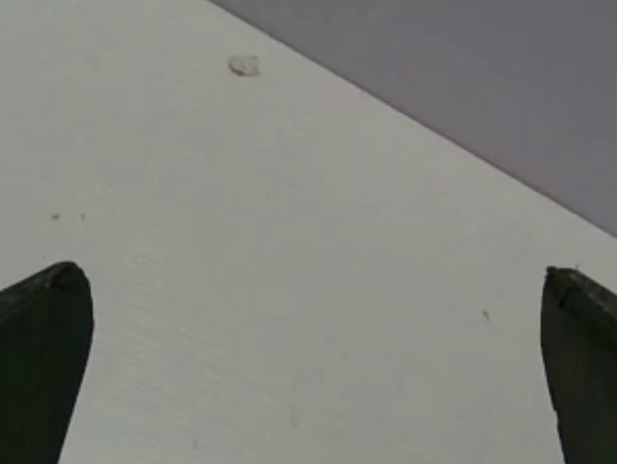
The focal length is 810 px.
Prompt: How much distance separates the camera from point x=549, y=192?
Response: It's 735 mm away.

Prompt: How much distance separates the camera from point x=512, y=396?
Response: It's 571 mm away.

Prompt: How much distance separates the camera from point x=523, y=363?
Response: It's 596 mm away.

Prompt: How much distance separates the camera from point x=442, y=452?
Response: It's 514 mm away.

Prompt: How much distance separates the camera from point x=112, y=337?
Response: It's 449 mm away.

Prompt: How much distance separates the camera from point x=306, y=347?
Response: It's 508 mm away.

